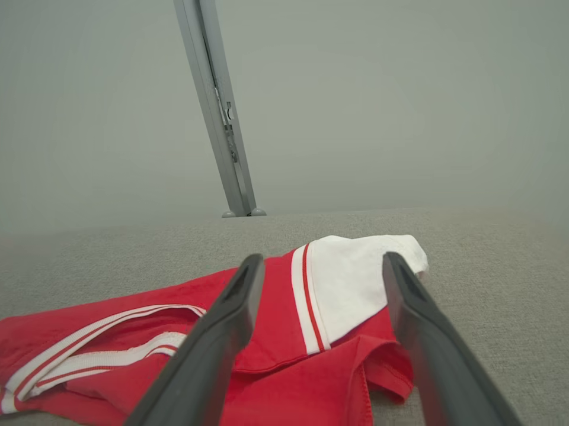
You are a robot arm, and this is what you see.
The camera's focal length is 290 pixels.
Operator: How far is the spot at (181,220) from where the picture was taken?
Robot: 82.6 centimetres.
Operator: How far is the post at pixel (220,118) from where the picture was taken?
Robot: 69.2 centimetres.
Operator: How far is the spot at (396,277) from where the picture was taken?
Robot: 8.5 centimetres.
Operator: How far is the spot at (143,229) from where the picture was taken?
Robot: 48.0 centimetres.
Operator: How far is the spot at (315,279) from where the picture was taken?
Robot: 24.2 centimetres.
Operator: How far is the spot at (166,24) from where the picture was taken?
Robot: 61.0 centimetres.
